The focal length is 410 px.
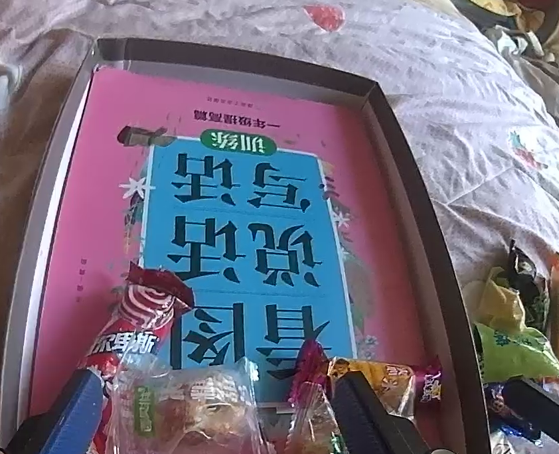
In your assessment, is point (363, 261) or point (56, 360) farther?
point (363, 261)

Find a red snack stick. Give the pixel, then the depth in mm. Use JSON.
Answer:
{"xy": [124, 339], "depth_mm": 154}

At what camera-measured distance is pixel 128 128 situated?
0.249m

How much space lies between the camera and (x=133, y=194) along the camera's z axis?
223 millimetres

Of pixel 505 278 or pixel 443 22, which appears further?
pixel 443 22

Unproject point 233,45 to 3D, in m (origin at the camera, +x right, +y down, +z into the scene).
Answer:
(-0.037, -0.165, 0.345)

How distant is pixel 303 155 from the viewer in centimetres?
28.4

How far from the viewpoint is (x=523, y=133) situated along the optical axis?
455mm

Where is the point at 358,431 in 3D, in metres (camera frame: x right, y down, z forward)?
(0.022, 0.052, 0.096)

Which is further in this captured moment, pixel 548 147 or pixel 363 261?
pixel 548 147

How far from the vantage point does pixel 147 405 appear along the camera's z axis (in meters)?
0.137

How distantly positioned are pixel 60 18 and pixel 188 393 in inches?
14.13

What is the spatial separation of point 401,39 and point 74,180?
0.454 metres

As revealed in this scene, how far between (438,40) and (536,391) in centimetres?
53.8

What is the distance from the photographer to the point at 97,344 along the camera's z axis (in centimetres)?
14.9

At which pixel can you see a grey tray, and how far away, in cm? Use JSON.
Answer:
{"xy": [419, 226], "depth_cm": 25.8}

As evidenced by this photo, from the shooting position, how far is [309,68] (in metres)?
0.310

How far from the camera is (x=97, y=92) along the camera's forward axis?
0.835 feet

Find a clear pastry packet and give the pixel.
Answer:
[190, 413]

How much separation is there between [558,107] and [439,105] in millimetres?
1156
